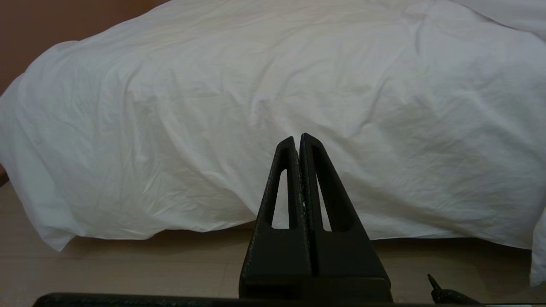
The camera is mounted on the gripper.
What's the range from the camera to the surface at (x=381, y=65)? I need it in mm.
~545 millimetres.
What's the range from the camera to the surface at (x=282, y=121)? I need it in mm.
~560 millimetres.
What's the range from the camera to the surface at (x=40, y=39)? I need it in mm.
~1530 millimetres.
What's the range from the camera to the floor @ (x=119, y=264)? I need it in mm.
~900 millimetres.
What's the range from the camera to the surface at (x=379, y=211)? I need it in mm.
~612 millimetres.
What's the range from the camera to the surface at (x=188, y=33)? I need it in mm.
~766 millimetres.
